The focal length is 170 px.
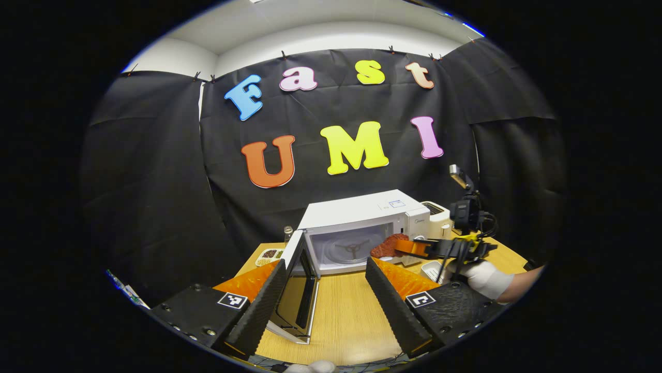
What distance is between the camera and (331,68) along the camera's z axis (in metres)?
0.74

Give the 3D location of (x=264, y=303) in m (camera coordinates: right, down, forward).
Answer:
(-0.041, 0.082, 0.075)

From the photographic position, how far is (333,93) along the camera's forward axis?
78.1 centimetres

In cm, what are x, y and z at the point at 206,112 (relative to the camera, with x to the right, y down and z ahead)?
(-77.0, -55.1, 70.7)

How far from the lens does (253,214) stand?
0.83 metres

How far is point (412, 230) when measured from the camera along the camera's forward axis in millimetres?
422

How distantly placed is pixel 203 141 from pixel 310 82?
0.74 m

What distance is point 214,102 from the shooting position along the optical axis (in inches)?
27.93

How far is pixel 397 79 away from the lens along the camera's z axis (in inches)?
29.88

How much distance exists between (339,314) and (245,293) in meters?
0.40

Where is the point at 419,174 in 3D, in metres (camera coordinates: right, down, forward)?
(0.512, -0.097, 0.839)

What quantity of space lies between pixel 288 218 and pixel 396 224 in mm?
593

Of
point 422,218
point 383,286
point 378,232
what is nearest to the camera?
point 383,286

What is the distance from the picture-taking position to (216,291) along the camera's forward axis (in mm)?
64

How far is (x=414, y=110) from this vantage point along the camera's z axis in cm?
80.6

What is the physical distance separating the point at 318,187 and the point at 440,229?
619 millimetres

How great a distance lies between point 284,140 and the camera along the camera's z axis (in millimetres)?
810

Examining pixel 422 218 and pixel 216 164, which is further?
pixel 216 164

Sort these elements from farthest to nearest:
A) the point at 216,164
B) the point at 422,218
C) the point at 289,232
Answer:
the point at 216,164 → the point at 289,232 → the point at 422,218

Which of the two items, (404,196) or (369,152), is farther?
(369,152)

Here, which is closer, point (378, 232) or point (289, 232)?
point (289, 232)

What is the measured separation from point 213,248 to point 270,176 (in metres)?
0.58

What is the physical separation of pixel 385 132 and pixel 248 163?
2.532ft
